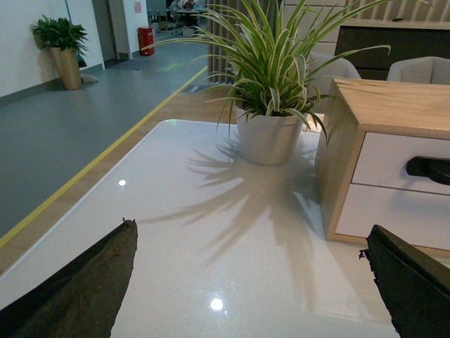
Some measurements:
Sideways, where's the drawer at (384, 155) compared to the fingertips?
right 8.0 inches
What is the forward (approach-axis) distance from the jaw tips to the drawer at (384, 155)?
about 10.0 inches
